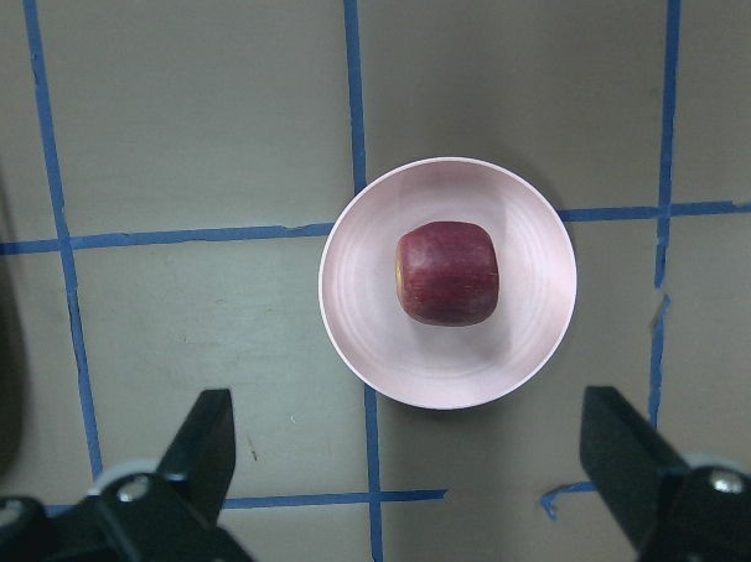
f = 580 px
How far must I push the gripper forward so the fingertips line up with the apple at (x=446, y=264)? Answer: About 23.0 centimetres along the axis.
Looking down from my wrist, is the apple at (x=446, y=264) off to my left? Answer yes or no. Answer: No
